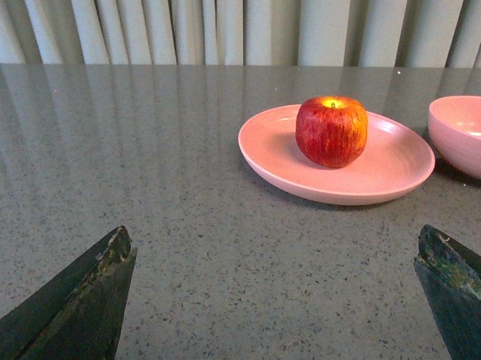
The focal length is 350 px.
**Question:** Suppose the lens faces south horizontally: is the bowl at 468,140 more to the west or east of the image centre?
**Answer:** West.

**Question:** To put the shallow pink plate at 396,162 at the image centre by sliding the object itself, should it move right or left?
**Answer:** Left.

